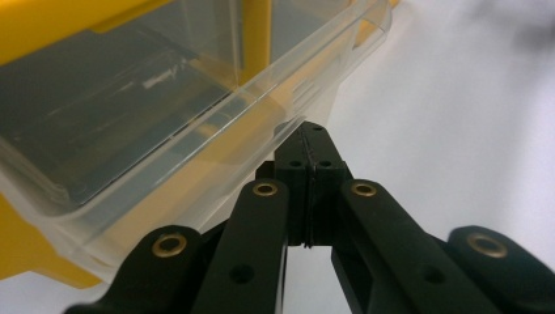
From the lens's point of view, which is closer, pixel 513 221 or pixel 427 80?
pixel 513 221

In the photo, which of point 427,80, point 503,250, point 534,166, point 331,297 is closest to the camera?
point 503,250

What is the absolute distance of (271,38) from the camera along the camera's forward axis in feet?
0.52

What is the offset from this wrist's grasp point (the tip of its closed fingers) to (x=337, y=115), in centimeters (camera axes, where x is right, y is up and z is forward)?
(4.0, 2.7, 10.7)

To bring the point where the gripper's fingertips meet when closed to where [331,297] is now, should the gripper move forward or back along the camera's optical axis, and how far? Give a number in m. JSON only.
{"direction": "forward", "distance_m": 0.032}

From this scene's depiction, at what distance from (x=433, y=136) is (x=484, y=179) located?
43 millimetres

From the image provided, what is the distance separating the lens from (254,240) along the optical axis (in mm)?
60

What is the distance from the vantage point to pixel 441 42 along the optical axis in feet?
0.93

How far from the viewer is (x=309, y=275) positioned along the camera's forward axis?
145mm

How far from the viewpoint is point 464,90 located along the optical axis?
241 mm

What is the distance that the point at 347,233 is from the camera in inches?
2.99

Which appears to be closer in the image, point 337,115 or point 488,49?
point 337,115

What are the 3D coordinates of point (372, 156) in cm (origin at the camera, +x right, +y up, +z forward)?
(6.4, 0.1, 19.3)

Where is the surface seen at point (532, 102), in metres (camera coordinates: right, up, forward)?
(0.212, 0.046, 0.235)

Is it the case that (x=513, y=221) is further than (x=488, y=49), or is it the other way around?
(x=488, y=49)

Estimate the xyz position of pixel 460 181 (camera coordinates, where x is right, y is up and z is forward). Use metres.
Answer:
(0.119, -0.016, 0.185)

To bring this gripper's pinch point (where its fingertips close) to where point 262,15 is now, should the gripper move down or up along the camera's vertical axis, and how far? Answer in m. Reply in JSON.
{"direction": "up", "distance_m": 0.068}

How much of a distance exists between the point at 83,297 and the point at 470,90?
302 millimetres

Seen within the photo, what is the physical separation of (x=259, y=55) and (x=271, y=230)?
0.13m

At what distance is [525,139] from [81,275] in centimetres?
28.3

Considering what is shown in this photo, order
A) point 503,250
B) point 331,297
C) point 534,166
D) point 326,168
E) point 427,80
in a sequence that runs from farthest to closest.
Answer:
point 427,80 > point 534,166 > point 331,297 > point 326,168 > point 503,250

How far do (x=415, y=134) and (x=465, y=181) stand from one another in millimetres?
46

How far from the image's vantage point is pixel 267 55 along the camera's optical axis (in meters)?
0.17

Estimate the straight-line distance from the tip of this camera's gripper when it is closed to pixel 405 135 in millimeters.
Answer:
133

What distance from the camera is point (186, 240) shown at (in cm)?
6.2

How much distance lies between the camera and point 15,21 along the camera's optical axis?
6.1 centimetres
